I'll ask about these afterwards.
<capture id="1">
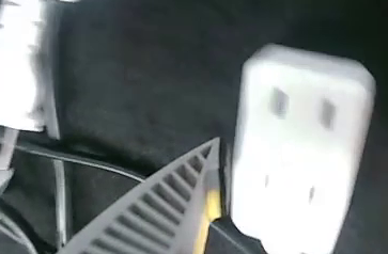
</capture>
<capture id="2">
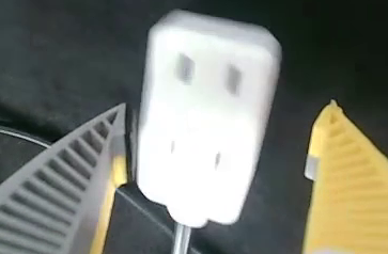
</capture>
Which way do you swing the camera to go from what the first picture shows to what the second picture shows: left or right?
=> right
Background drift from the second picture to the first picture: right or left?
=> right
